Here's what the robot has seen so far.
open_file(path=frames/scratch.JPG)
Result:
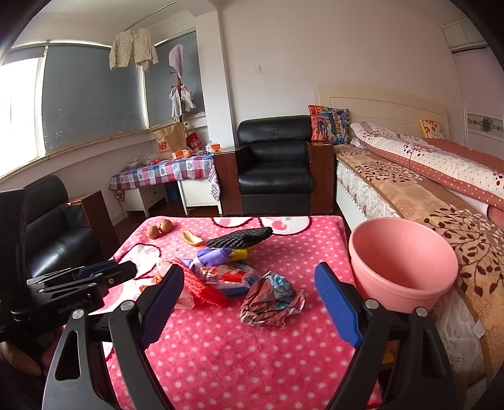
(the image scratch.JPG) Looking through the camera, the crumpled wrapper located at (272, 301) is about 0.7 feet away.
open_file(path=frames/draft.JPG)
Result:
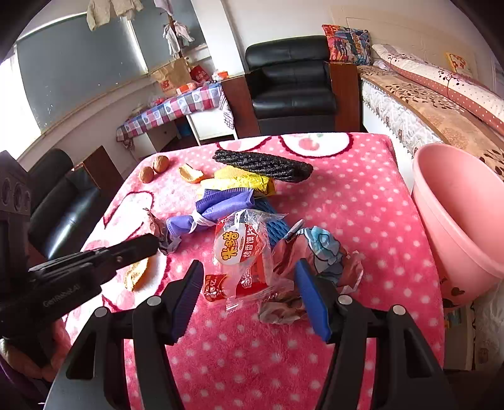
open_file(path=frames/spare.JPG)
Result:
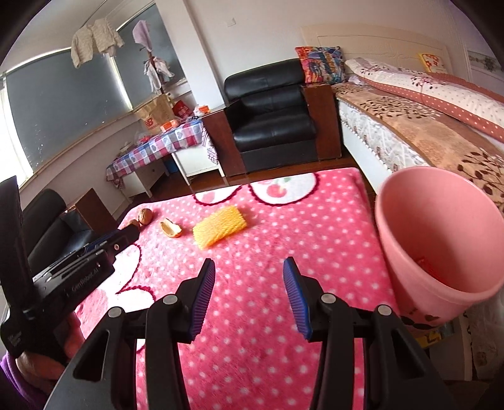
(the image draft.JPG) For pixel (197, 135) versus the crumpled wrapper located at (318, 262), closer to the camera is the crumpled wrapper located at (318, 262).
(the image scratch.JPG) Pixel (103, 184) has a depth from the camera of 5.3 feet.
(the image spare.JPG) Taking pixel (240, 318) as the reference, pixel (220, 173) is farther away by 4.6 feet.
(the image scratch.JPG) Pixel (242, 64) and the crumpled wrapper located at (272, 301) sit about 7.4 feet from each other.
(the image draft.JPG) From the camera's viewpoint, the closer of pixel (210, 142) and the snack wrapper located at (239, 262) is the snack wrapper located at (239, 262).
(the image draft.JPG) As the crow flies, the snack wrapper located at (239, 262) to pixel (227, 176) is 0.4 feet.
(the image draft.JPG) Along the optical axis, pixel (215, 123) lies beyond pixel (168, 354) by 4.2 feet.
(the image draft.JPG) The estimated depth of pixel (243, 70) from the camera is 4.9 feet.
